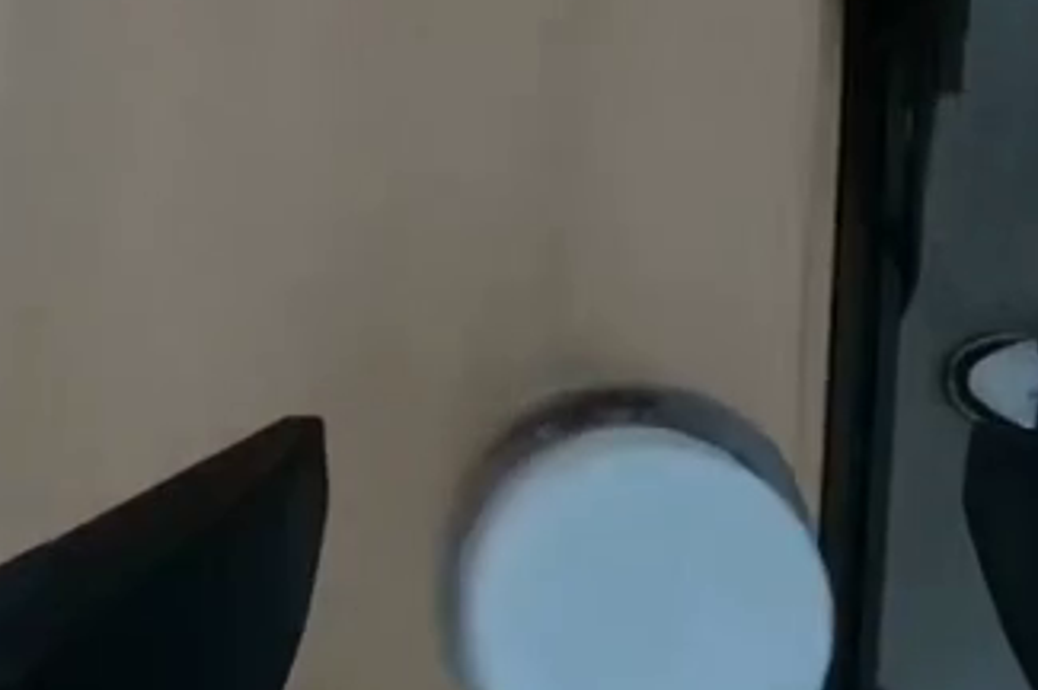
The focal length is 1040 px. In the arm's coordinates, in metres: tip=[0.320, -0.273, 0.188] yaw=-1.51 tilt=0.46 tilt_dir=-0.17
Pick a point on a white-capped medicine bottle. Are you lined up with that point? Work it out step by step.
White-capped medicine bottle: pixel (646, 614)
Where the gripper would land: (614, 460)
Offset right in the image ~ 0.006 m
Offset up in the image ~ -0.021 m
Image right, in the arm's axes = (cos(yaw), sin(yaw)) = (cos(-1.51), sin(-1.51)) = (0.061, -0.998)
Image up, in the arm's axes = (-sin(yaw), cos(yaw)) = (0.998, 0.061)
Move = offset right * image right + offset up * image up = 0.006 * (0.061, -0.998) + (-0.021) * (0.998, 0.061) = (-0.021, -0.007) m
Target = tip + move = (0.320, -0.273) + (-0.021, -0.007) = (0.299, -0.280) m
Length of the move = sqrt((-0.021)**2 + (-0.007)**2) = 0.022 m
Lined up (within 0.02 m)? 0.022 >= 0.02, so no
